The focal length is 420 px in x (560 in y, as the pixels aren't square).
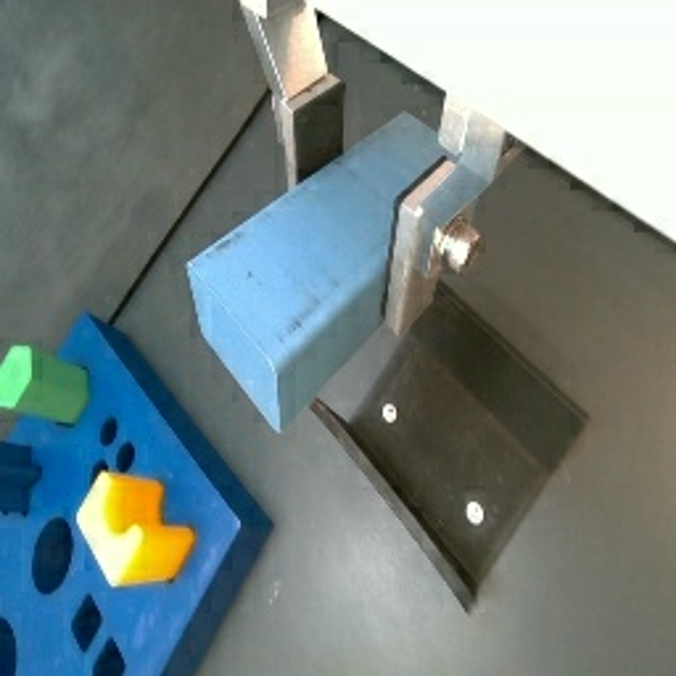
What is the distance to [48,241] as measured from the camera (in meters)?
0.396

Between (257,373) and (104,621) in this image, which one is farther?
(104,621)

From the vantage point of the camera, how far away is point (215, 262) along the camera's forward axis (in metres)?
0.126

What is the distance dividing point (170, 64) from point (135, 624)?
1.203 feet

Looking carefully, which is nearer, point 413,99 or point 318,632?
point 318,632

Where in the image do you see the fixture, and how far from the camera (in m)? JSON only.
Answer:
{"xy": [463, 423], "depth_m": 0.286}

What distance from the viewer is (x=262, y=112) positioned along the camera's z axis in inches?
17.02

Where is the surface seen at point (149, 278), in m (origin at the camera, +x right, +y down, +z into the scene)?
(-0.189, -0.049, 0.431)

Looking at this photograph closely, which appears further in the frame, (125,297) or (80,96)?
(125,297)

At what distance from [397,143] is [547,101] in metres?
0.104

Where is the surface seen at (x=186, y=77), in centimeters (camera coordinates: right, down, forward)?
(-14.1, -19.4, 40.3)

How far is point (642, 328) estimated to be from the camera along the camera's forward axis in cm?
27.0

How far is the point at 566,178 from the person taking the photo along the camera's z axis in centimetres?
31.1

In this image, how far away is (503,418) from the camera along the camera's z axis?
276mm

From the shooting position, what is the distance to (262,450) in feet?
1.118

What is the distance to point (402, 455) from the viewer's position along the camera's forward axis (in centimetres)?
29.5

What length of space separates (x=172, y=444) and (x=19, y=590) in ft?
0.517

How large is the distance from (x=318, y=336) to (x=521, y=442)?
206 mm
